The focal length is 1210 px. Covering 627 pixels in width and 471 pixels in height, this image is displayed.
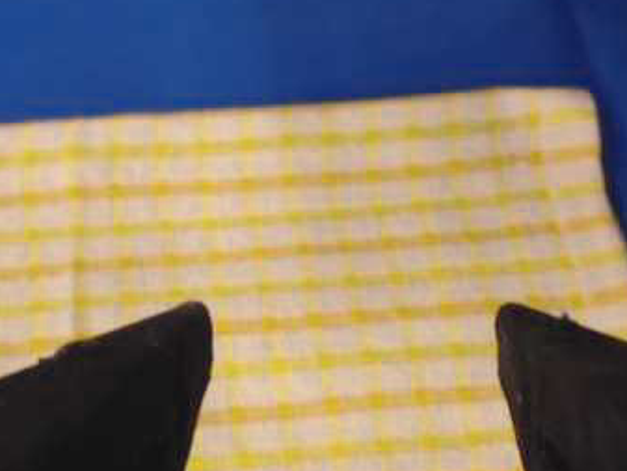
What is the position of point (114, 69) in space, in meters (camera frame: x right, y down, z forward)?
(-0.068, -0.057, 0.423)

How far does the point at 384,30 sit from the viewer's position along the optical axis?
17.08 inches

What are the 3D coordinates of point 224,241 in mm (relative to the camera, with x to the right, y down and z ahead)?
(-28, 2, 387)

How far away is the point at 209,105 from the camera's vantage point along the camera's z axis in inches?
16.35

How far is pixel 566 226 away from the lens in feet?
1.28

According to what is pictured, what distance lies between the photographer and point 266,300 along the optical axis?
14.82 inches

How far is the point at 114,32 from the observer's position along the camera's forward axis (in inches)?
16.98

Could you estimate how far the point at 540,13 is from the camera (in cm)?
43.9

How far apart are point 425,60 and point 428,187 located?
0.05 meters

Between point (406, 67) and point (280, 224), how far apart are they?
78 millimetres

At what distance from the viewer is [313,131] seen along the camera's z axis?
409 mm

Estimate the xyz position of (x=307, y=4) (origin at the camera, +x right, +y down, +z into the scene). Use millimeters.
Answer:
(-2, -83, 439)

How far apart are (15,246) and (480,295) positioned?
0.15 m

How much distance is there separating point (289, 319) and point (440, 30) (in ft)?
0.42

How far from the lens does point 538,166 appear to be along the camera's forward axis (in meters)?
0.40

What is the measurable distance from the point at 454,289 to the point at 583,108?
0.282ft

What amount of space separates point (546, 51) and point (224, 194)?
0.13m

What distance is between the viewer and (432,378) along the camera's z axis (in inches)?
14.29
